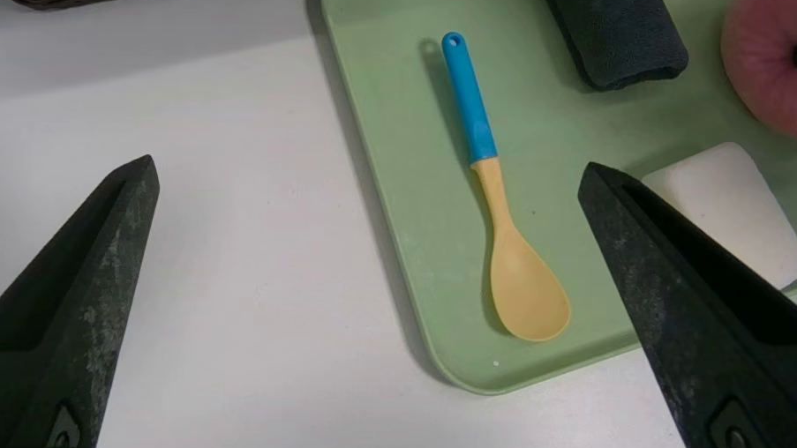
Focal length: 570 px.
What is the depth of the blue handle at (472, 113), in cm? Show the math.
Real size ≈ 7.8 cm
Edge pixels: (452, 31), (484, 159)
Size in pixels = √((484 - 452)² + (159 - 31)²) = 132 px
Depth = focal length × real size / size in pixels = 570 × 7.8 / 132 = 33.7 cm
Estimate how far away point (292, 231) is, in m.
0.312
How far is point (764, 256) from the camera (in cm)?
30.8
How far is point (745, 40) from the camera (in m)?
0.342
